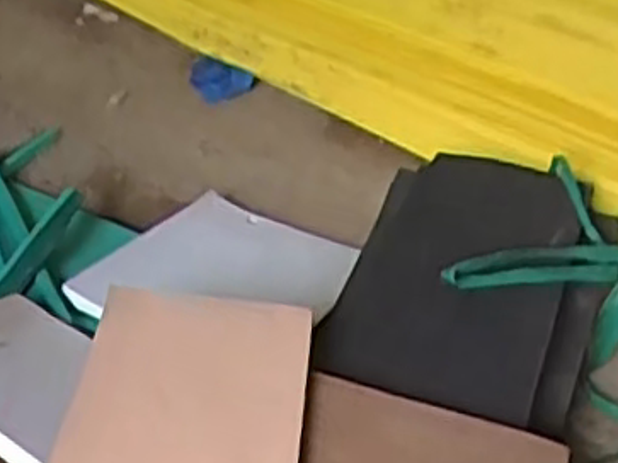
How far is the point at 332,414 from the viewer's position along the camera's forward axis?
638 millimetres

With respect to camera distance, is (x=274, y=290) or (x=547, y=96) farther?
(x=547, y=96)

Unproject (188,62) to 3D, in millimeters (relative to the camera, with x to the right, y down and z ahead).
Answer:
(-141, -197, 1191)

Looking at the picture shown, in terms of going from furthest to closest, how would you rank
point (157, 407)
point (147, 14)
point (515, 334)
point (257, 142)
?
point (147, 14) → point (257, 142) → point (515, 334) → point (157, 407)

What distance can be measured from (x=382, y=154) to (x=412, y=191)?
6.84 inches

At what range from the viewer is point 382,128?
1.06 meters

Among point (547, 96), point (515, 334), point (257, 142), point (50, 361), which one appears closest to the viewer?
point (50, 361)

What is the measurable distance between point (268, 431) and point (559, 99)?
0.48m

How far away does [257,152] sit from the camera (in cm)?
102.1

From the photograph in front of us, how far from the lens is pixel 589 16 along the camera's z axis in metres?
0.90

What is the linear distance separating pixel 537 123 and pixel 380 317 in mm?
262

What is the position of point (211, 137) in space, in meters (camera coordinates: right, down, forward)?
(-0.097, -0.094, 1.015)

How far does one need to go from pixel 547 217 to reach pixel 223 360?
38.4 centimetres

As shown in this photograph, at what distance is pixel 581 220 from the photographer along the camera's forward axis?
907 millimetres

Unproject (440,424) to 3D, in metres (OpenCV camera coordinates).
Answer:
(0.084, 0.124, 0.640)

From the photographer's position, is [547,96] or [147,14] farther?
[147,14]

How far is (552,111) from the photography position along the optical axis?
3.050ft

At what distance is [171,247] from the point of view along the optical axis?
78.0cm

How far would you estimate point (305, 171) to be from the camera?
102.4 centimetres

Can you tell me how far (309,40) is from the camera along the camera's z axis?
105.1 centimetres

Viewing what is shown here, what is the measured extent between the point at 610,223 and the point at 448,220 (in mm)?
165

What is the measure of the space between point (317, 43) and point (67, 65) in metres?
0.28

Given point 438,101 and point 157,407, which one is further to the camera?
point 438,101
